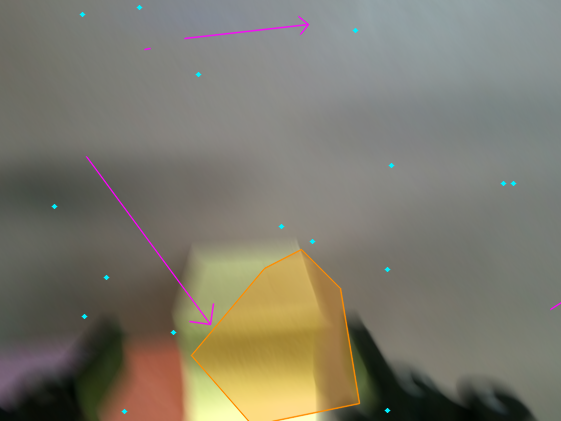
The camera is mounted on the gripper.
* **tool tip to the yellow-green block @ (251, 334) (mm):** 21
